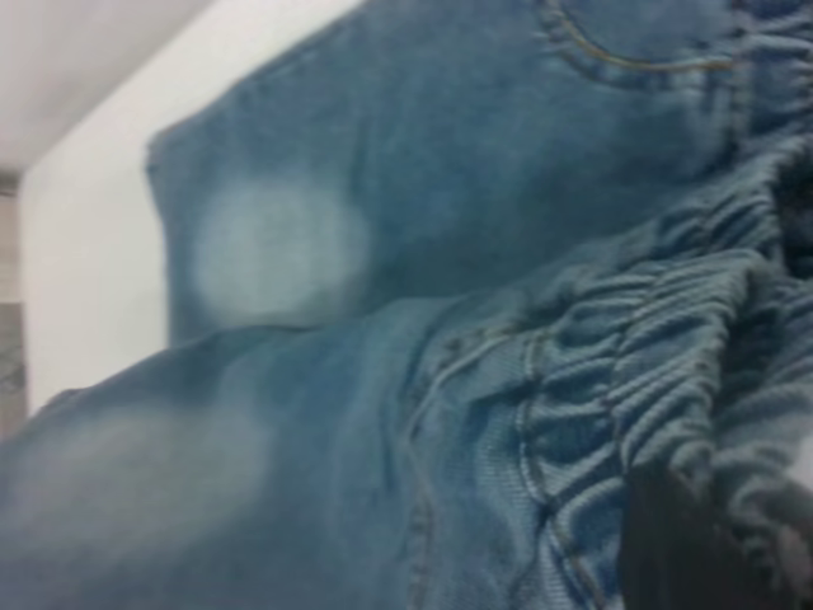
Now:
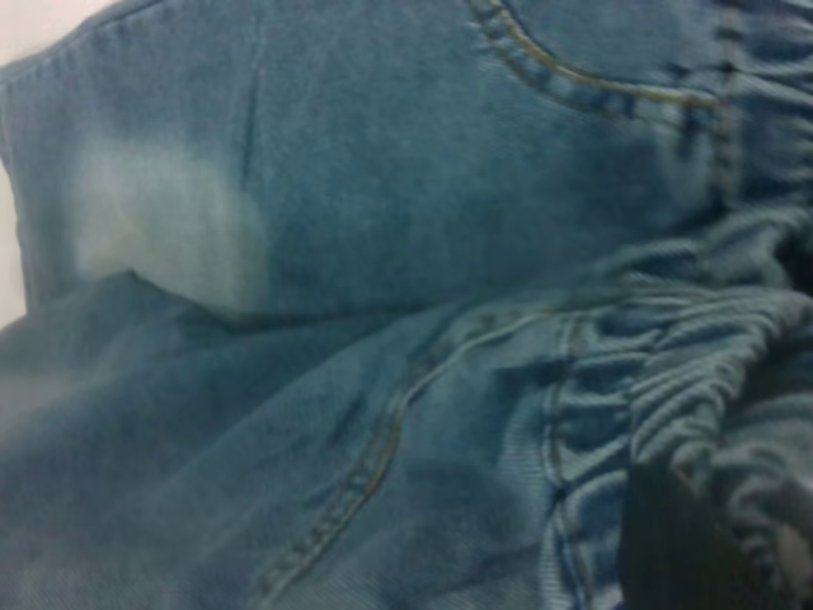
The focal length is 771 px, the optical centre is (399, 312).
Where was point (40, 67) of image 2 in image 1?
[194, 128]
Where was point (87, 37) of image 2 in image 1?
[234, 97]
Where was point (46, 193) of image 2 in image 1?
[190, 234]
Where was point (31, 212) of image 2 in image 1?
[176, 252]
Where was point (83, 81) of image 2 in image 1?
[228, 135]
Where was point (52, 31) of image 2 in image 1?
[205, 98]
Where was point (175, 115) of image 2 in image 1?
[302, 150]
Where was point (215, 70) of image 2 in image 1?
[336, 108]
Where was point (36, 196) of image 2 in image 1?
[182, 237]
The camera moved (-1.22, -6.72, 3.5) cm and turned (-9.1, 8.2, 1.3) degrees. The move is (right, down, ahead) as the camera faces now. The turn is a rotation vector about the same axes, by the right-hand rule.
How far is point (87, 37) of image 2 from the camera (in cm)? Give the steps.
In image 1: (234, 97)
Lens distortion: small
Without the rotation = (234, 97) rotated by (9.1, -8.2, -1.3) degrees = (93, -50)
Disparity in y = -50 − 37 = -87 px
Pixels from centre = -50 − 312 = -362 px
Depth = (focal length × move down − pixels from centre × move ahead) ÷ disparity = (771 × (-6.72) − (-362) × 3.5) ÷ (-87) = (-5181.12 − (-1267)) ÷ (-87) = -3914.12 ÷ (-87) = 45.0 cm
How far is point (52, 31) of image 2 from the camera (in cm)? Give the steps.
In image 1: (205, 98)
Lens distortion: small
Without the rotation = (205, 98) rotated by (9.1, -8.2, -1.3) degrees = (59, -50)
Disparity in y = -50 − 31 = -81 px
Pixels from centre = -50 − 312 = -362 px
Depth = (focal length × move down − pixels from centre × move ahead) ÷ disparity = (771 × (-6.72) − (-362) × 3.5) ÷ (-81) = (-5181.12 − (-1267)) ÷ (-81) = -3914.12 ÷ (-81) = 48.3 cm
